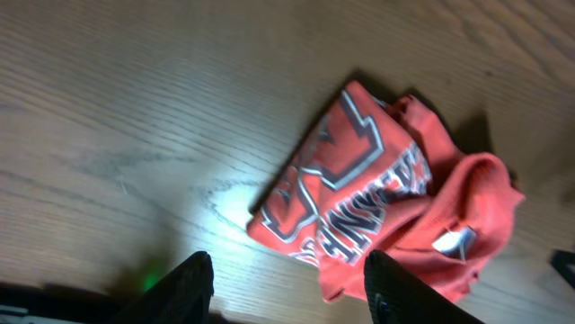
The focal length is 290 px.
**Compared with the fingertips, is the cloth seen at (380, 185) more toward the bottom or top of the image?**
The cloth seen at (380, 185) is nearer the top of the image than the fingertips.

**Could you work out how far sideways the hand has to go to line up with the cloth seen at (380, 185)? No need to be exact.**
Roughly 7 centimeters right for the cloth seen at (380, 185).

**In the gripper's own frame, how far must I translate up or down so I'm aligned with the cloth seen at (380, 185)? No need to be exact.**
The up/down offset of the cloth seen at (380, 185) from the tool axis, in the gripper's frame, is 5 centimeters down.

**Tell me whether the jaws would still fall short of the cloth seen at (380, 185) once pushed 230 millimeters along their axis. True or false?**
false

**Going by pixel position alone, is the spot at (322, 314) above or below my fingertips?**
In the camera image, the spot at (322, 314) is below the fingertips.

